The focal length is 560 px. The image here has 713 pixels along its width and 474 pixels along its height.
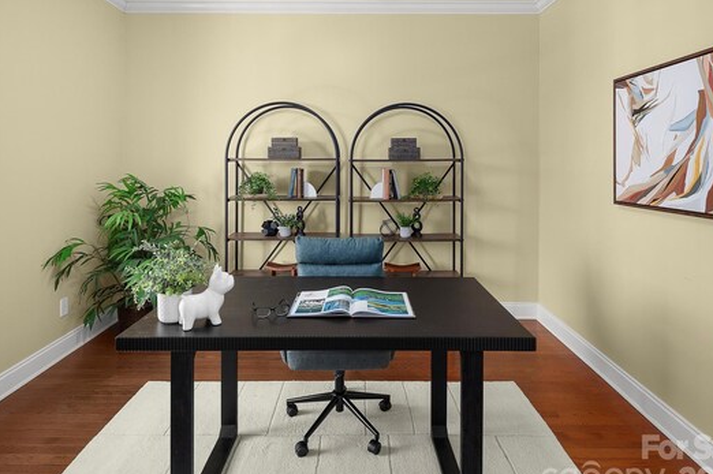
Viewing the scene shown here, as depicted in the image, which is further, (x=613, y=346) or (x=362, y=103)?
(x=362, y=103)

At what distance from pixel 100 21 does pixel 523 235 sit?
3677 millimetres

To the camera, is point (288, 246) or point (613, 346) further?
point (288, 246)

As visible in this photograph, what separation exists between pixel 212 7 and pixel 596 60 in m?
2.89

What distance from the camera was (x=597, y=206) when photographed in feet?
11.5

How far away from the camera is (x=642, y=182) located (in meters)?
2.89

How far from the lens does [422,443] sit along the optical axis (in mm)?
2541

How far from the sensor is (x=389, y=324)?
73.5 inches

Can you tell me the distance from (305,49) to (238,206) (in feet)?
4.55

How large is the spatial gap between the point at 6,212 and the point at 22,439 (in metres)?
1.24

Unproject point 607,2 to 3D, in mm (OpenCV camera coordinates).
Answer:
(1489, -1398, 3309)

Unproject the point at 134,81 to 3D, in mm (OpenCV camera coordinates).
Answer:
(-1815, -1273, 4487)

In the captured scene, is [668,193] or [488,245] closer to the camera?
[668,193]

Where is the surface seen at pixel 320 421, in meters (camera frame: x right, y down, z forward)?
(-0.16, 0.82, 2.50)

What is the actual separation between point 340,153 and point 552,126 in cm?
165

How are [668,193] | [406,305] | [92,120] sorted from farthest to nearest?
[92,120] → [668,193] → [406,305]

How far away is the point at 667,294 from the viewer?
2739 millimetres

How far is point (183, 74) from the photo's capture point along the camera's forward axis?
14.7 feet

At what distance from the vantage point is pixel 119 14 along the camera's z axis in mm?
4344

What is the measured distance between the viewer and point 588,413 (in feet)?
9.51

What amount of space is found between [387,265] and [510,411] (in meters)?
1.76

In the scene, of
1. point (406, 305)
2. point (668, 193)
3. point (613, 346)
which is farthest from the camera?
point (613, 346)

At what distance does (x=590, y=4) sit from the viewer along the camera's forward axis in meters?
3.54
